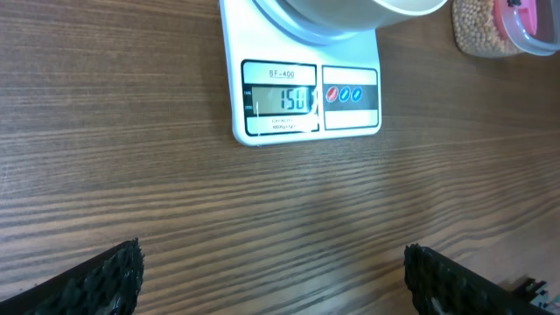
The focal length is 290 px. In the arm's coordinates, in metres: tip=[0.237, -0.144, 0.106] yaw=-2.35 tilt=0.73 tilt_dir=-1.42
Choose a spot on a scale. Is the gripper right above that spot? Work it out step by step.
Scale: at (304, 73)
Where the gripper would land: (199, 221)
Error right in the picture ≈ 0.074 m
Error up in the picture ≈ 0.117 m
Picture right, in the arm's axes = (cos(yaw), sin(yaw)) = (cos(-2.35), sin(-2.35)) = (-0.703, -0.711)
Picture up, in the arm's axes = (-sin(yaw), cos(yaw)) = (0.711, -0.703)
Move = error right · picture right + error up · picture up = 0.074 · (-0.703, -0.711) + 0.117 · (0.711, -0.703) = (0.031, -0.135) m
New position = tip + move = (0.237, -0.144) + (0.031, -0.135) = (0.268, -0.279) m
Length of the move = √(0.031² + (-0.135)²) = 0.139 m
Lined up (within 0.02 m)? 0.139 ≥ 0.02, so no
